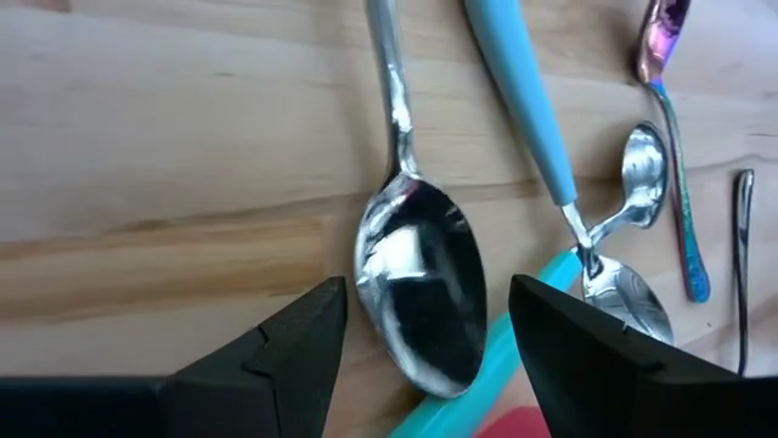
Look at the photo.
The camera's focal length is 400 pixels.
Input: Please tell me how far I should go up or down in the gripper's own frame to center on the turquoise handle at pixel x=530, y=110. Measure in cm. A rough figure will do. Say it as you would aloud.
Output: Up: five centimetres.
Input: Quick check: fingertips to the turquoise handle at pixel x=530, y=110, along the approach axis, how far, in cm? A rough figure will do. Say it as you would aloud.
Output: Three centimetres.
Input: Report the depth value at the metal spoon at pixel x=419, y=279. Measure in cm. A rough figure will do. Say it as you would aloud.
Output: Eleven centimetres.
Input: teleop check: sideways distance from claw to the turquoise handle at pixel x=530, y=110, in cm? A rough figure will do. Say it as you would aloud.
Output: Right: three centimetres.
